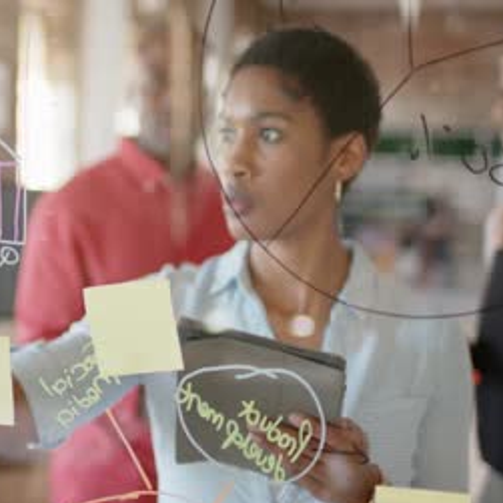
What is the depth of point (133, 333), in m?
0.874
